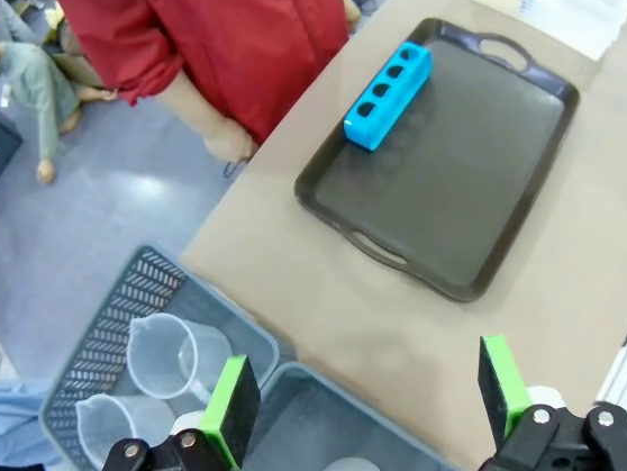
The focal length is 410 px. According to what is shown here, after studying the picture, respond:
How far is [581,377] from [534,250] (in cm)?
18.3

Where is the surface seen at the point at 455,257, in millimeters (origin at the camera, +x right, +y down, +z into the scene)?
(182, 28, 502)

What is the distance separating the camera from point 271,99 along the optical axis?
2.295 ft

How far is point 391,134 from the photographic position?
570 mm

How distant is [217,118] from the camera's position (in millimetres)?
699

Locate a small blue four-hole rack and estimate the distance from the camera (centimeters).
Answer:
(388, 93), 52.8 centimeters

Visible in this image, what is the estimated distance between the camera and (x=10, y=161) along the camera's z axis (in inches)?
83.08

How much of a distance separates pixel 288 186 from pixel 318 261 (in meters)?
0.121

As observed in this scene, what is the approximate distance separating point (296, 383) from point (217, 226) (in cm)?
25.7

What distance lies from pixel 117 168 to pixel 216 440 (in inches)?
79.54

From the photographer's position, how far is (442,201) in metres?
0.526

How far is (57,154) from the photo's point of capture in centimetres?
193.5

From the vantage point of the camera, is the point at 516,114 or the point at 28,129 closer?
the point at 516,114

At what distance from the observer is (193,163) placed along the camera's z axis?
1746 mm

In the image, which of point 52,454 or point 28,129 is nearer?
point 52,454

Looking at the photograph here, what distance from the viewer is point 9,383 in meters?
1.107

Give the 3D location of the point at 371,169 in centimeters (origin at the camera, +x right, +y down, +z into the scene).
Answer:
(8.0, -9.3, 56.1)

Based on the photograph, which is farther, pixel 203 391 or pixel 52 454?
pixel 52 454
